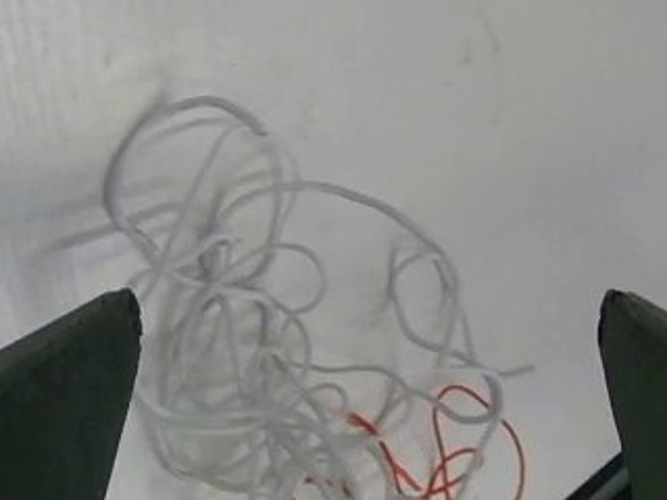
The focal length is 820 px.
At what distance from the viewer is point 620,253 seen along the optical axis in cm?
39.5

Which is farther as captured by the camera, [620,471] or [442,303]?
[620,471]

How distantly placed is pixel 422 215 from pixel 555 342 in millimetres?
119

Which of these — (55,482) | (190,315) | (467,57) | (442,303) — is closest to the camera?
(55,482)

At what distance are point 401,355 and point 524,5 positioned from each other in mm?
140

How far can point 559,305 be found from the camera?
0.368 m

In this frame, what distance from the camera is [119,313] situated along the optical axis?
142mm

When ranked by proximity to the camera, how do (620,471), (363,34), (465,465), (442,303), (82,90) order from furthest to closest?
(620,471) → (465,465) → (442,303) → (363,34) → (82,90)

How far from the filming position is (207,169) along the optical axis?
0.754ft

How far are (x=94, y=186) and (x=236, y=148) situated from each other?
4.3cm

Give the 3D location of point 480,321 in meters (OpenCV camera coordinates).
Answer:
(0.060, 0.029, 0.331)

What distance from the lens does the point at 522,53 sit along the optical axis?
310 millimetres

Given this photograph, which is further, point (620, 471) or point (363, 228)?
point (620, 471)

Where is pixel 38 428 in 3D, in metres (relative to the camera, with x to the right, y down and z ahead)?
(-0.038, 0.023, 0.108)

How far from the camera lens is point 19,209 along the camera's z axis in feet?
0.650

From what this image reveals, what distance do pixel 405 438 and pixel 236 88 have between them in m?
0.155

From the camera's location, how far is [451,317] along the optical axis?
31.8 centimetres

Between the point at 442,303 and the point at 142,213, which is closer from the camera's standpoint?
the point at 142,213

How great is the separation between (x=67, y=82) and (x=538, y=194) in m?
0.206

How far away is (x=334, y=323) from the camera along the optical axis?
0.276 meters

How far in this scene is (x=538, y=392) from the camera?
1.222 ft

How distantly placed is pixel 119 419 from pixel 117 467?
3.91 inches

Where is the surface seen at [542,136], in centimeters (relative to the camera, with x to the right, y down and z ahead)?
(8.6, -4.7, 33.2)
